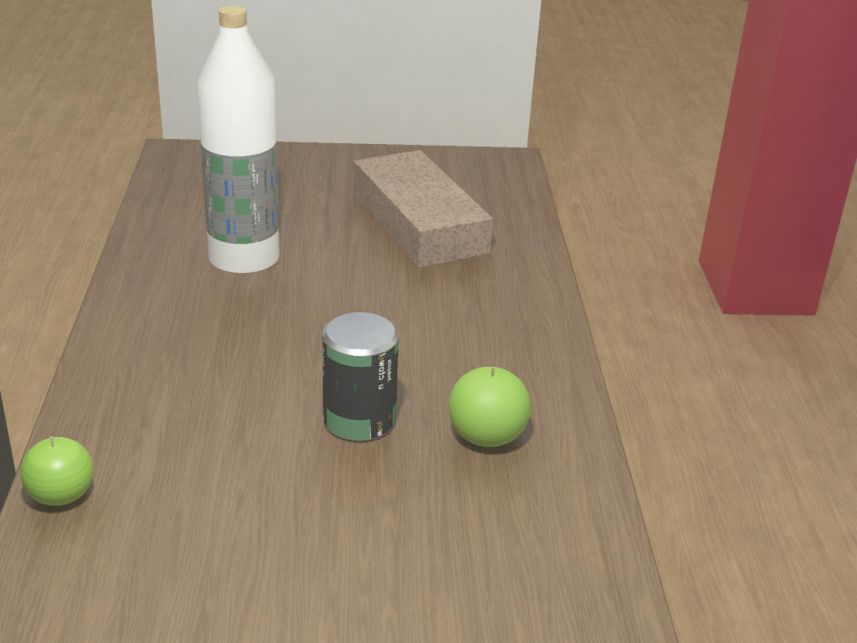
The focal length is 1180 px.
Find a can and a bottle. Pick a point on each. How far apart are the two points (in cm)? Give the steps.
Can: pixel (360, 376), depth ~ 112.2 cm
Bottle: pixel (238, 149), depth ~ 134.5 cm
Difference in the image plane ~ 29.1 cm
Depth difference = 134.5 - 112.2 = 22.3 cm
Straight-line distance = sqrt(difference in the image plane**2 + depth difference**2) = sqrt(29.1**2 + 22.3**2) = 36.7 cm
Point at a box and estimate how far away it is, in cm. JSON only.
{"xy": [422, 208], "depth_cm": 148.4}
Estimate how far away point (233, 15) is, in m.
1.29
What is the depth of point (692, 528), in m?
2.06
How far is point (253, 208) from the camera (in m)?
1.39
